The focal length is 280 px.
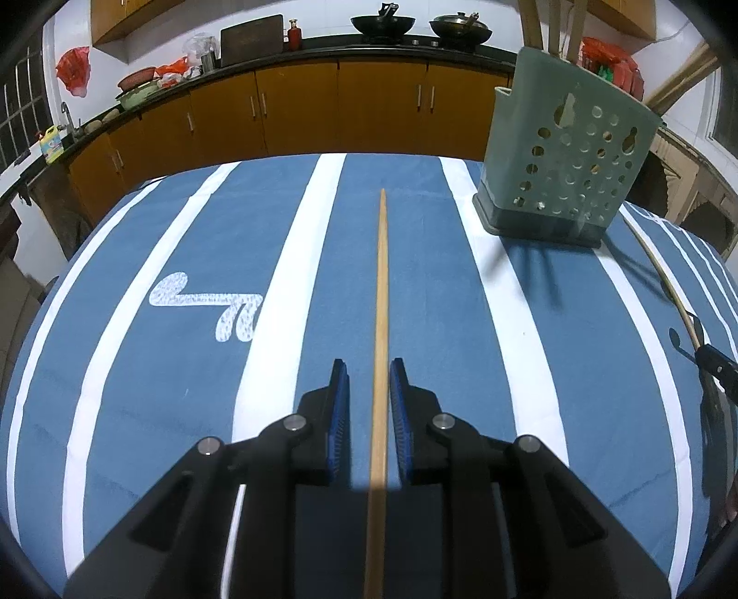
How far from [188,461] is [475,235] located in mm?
214

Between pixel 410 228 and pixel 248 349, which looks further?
pixel 410 228

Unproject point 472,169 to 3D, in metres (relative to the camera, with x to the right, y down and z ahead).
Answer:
(0.113, -0.143, 0.272)

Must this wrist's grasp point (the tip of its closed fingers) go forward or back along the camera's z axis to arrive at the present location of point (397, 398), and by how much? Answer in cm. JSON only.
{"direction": "back", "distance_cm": 3.4}

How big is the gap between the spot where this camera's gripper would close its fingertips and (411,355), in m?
0.02

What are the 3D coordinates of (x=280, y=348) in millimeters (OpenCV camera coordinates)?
(-45, 24, 140)

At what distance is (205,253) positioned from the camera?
7.48 inches

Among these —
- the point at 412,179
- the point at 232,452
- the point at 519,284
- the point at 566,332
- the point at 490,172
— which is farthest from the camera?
the point at 412,179

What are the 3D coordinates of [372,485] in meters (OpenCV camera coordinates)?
(0.002, 0.076, 0.098)

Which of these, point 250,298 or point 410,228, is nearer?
point 250,298

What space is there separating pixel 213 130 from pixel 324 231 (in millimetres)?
1436

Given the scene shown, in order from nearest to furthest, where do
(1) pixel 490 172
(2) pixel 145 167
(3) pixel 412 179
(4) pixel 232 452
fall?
(4) pixel 232 452
(1) pixel 490 172
(3) pixel 412 179
(2) pixel 145 167

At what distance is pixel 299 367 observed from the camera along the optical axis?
133mm

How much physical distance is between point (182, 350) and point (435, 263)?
0.542 ft

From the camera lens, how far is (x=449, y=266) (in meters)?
0.18

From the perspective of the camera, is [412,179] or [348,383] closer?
[348,383]

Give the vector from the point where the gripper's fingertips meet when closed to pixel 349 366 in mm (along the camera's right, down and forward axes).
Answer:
(-9, -3, 4)

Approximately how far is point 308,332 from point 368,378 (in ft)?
0.14

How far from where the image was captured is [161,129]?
1031 mm

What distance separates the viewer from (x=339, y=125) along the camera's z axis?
44.73 inches

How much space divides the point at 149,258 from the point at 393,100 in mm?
1232

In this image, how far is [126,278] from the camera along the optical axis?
0.17 m

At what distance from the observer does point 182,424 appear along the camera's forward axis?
0.11 metres

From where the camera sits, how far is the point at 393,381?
111 mm

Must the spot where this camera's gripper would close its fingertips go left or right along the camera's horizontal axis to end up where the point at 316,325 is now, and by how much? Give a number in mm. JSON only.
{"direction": "left", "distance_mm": 27}

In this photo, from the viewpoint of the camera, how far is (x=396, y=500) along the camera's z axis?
0.09m

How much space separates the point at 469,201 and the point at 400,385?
0.636 feet
